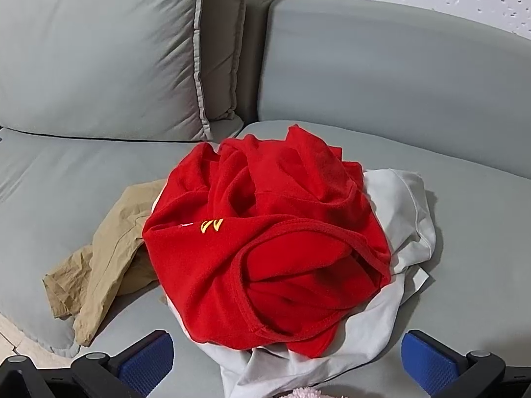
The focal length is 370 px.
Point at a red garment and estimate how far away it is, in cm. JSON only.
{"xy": [266, 242], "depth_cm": 30.1}
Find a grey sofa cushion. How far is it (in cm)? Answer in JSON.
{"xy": [95, 45], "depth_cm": 62.8}
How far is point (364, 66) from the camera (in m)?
0.713
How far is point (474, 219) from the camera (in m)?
0.541
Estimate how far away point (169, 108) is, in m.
0.699
